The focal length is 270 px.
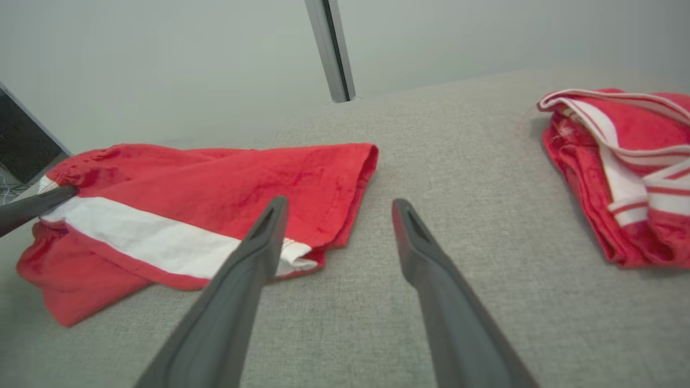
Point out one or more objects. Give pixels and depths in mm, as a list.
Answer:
- hem [302,259]: 173 mm

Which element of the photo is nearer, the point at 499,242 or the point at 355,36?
the point at 499,242

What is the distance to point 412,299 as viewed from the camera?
15.4 cm

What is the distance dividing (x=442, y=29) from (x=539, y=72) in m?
0.29

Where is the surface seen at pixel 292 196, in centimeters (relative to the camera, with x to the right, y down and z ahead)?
(-3.9, 0.5, 20.5)

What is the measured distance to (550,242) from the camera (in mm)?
159

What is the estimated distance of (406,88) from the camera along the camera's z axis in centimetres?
64.4

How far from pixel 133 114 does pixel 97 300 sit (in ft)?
2.59

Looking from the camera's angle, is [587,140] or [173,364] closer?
[173,364]

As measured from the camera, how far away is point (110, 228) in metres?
0.20

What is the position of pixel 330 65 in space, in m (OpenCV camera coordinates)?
(-0.031, -0.299, 0.631)

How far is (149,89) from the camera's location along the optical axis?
711 mm

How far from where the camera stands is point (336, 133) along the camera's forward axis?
1.021 ft

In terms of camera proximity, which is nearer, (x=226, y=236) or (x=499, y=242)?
(x=499, y=242)

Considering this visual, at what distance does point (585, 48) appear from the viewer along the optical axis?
0.54m

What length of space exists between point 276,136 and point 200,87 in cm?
49.8

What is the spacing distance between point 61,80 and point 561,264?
114.9 centimetres

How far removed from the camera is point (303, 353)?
0.484 feet
